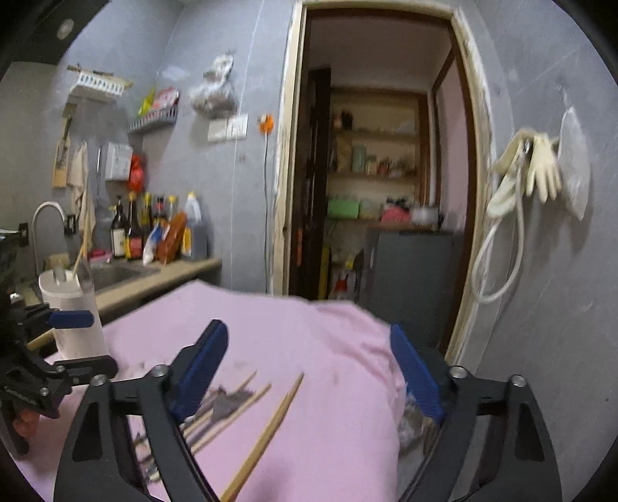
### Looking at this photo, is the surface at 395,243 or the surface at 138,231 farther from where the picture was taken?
surface at 395,243

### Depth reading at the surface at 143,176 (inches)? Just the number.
34.5

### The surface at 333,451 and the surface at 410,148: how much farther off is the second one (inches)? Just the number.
65.5

